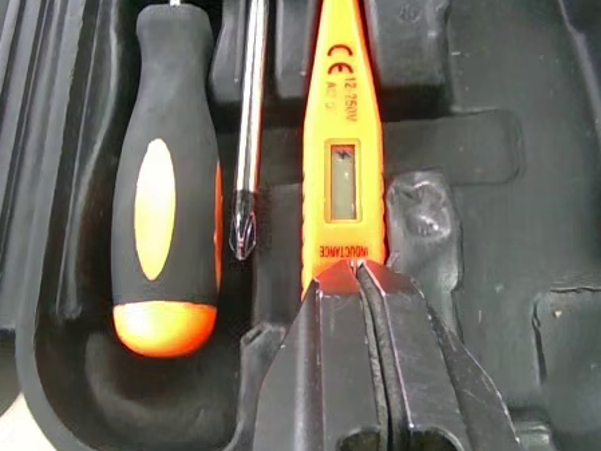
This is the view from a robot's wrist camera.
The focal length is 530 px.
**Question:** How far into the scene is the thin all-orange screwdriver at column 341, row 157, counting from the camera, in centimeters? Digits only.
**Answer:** 11

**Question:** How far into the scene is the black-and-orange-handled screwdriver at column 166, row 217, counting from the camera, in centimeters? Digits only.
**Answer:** 11

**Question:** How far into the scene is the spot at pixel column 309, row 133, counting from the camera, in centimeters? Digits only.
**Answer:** 12

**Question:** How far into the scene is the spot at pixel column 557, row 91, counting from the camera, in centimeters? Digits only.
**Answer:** 13

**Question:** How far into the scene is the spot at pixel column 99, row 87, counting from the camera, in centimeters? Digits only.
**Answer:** 13

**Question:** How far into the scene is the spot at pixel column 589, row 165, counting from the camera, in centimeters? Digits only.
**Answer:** 12

